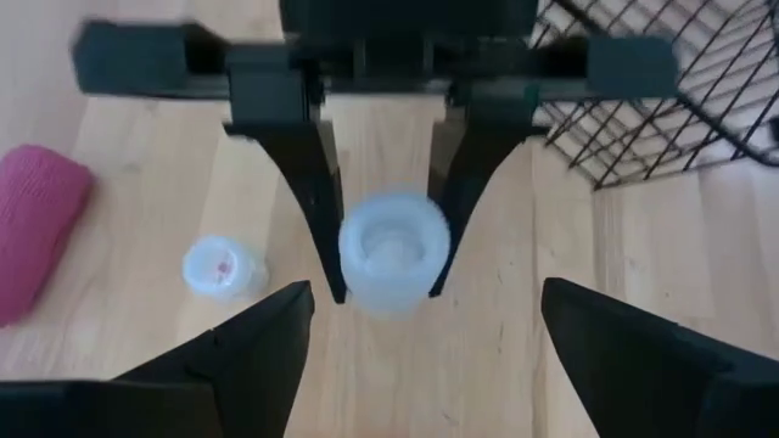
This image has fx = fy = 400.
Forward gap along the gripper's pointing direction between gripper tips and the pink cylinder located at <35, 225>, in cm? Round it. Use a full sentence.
To be level with the pink cylinder located at <35, 225>, the gripper must still advance 12 cm.
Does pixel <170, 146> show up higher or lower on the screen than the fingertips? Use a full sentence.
Pixel <170, 146> is higher in the photo.
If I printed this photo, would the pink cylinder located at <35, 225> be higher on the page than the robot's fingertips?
Yes.
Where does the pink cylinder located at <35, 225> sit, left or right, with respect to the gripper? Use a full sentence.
Relative to my fingers, the pink cylinder located at <35, 225> is on my left.
